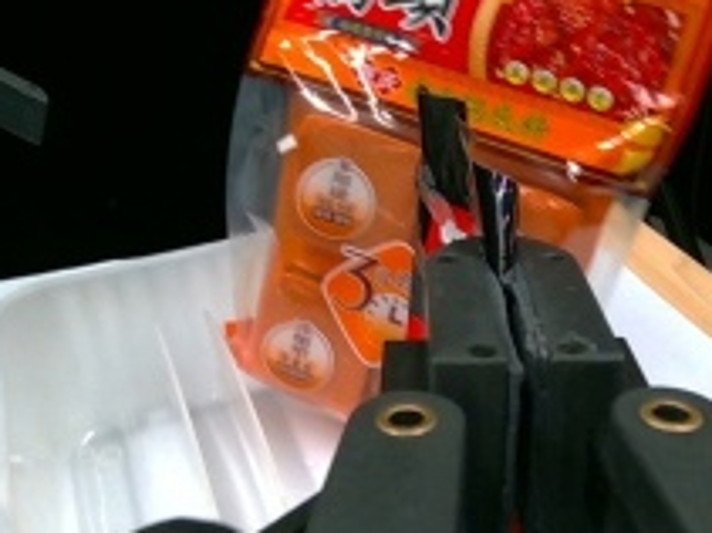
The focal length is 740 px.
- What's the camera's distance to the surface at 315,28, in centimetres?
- ~31.3 centimetres.
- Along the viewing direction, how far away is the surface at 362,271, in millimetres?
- ~328 millimetres.
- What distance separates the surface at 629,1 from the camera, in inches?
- ~10.6 inches.
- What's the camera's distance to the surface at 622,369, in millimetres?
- ~76 millimetres.
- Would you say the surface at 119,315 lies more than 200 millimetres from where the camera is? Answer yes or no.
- Yes.
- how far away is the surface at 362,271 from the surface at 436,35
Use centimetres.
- ~10.6 centimetres.
